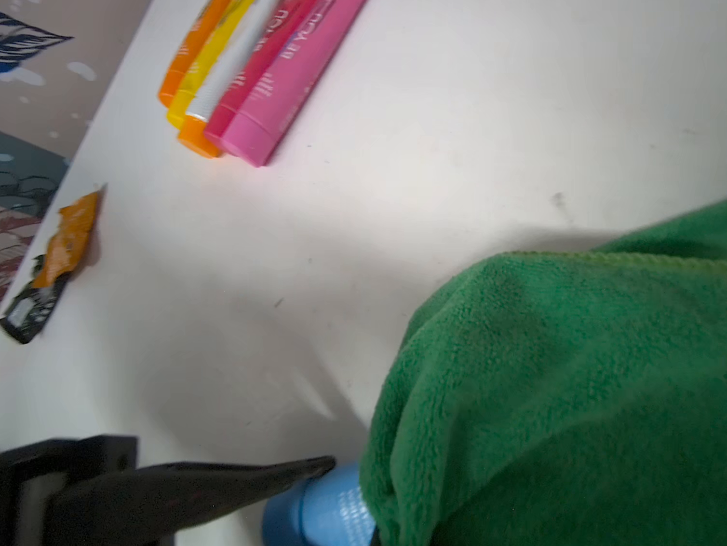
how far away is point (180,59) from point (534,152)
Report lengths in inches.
About 12.3 inches
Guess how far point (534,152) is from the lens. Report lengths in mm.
About 139 millimetres
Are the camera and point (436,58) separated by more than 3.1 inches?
Yes
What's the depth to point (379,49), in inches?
About 8.3 inches
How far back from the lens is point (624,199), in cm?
About 11.6 centimetres
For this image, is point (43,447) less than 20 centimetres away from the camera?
Yes
